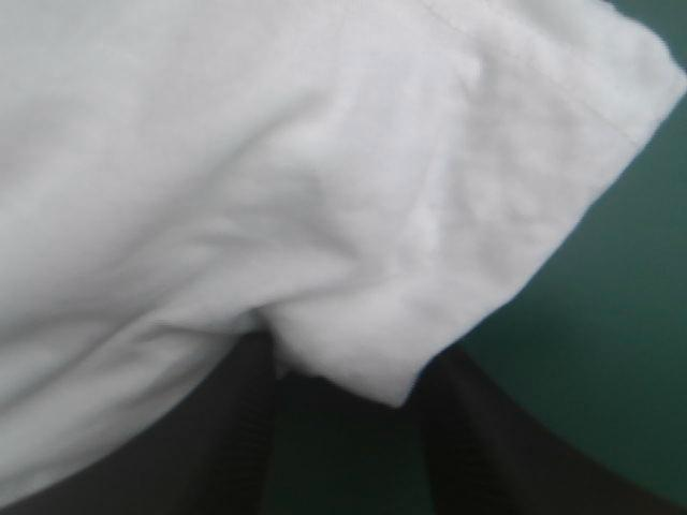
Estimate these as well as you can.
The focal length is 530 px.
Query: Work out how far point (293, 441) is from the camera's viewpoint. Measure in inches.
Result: 5 inches
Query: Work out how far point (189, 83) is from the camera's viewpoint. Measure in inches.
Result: 4 inches
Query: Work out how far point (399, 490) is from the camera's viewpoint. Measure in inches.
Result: 5 inches
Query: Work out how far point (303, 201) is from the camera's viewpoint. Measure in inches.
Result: 4 inches
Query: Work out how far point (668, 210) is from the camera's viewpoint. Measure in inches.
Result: 4 inches
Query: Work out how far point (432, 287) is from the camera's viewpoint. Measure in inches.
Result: 4 inches
